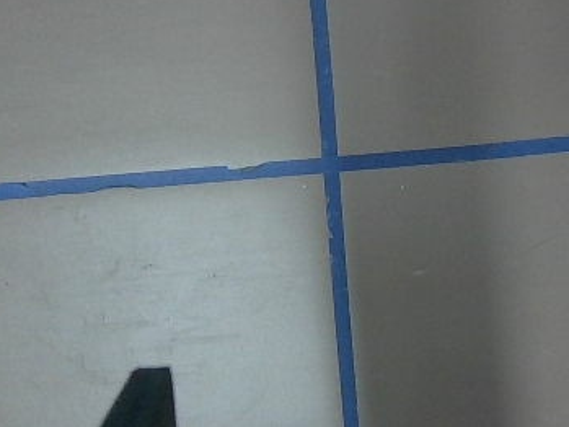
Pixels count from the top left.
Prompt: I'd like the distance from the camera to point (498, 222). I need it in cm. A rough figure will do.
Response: 47

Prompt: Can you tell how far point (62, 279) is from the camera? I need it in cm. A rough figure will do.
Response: 49

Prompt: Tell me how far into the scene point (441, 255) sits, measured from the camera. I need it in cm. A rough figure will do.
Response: 48

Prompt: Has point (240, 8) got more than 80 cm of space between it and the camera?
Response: no

